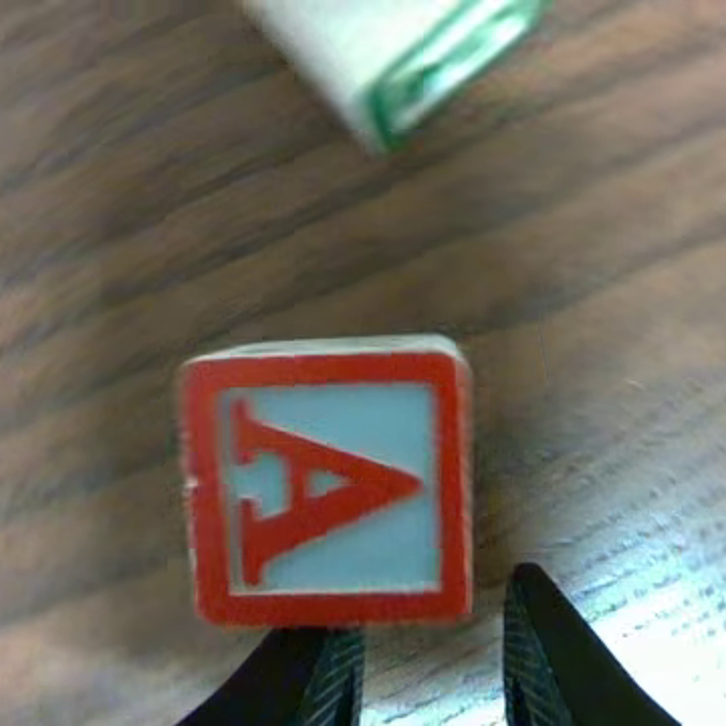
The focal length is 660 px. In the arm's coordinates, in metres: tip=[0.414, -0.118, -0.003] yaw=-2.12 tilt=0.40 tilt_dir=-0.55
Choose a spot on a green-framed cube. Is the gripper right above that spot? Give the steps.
Green-framed cube: at (414, 57)
Where the gripper would land: (422, 579)
Error right in the image ≈ 0.000 m
Error up in the image ≈ 0.068 m
Image right, in the arm's axes = (cos(yaw), sin(yaw)) = (cos(-2.12), sin(-2.12)) = (-0.522, -0.853)
Image up, in the arm's axes = (-sin(yaw), cos(yaw)) = (0.853, -0.522)
Move = error right * image right + error up * image up = 0.000 * (-0.522, -0.853) + 0.068 * (0.853, -0.522) = (0.058, -0.035) m
New position = tip + move = (0.414, -0.118) + (0.058, -0.035) = (0.472, -0.153) m
Distance to move = sqrt(0.058^2 + (-0.035)^2) = 0.068 m
Lined up (within 0.02 m)? 0.068 >= 0.02, so no
